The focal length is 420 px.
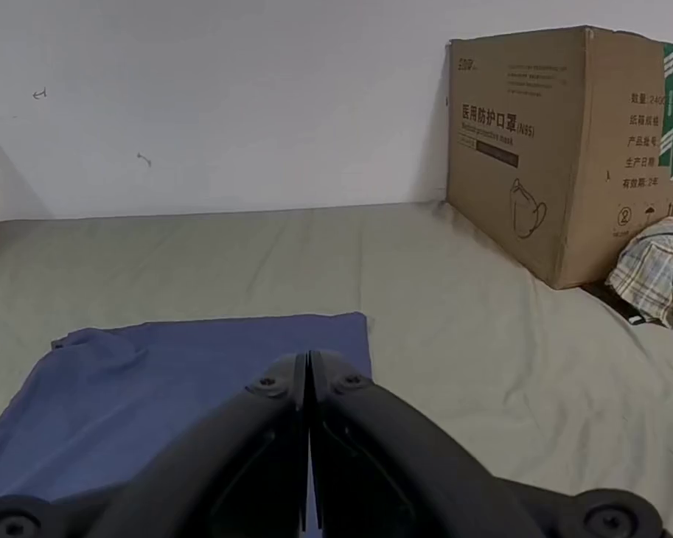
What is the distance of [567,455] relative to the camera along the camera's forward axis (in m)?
0.426

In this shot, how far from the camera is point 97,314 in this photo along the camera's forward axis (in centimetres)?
68.3

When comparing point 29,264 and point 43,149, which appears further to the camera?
point 43,149

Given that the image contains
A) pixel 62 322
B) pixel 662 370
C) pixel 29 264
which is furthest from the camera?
pixel 29 264

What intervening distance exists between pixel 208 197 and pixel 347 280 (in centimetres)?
59.3

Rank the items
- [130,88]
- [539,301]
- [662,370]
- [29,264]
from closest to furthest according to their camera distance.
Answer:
[662,370] → [539,301] → [29,264] → [130,88]

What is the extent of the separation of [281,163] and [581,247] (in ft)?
2.732

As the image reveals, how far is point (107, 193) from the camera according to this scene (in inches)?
45.13

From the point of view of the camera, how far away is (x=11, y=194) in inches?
42.90

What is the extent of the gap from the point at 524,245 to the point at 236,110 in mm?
840

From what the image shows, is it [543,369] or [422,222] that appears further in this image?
[422,222]

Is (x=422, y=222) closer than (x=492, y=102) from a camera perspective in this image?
No

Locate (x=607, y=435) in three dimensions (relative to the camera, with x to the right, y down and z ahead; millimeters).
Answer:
(334, 225, 439)

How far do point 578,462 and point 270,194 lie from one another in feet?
3.433

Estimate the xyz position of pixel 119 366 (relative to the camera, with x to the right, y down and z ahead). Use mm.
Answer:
(-306, 154, 551)

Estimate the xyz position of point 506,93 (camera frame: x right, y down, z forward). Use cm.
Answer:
(40.1, -38.8, 86.1)

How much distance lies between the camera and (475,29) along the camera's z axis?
107.8cm

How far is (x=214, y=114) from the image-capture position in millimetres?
1096

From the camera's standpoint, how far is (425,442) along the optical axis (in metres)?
0.075

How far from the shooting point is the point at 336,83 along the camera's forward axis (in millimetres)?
1107

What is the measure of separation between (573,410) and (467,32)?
1.077 metres

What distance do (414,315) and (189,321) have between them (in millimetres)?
380

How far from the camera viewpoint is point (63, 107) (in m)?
1.007
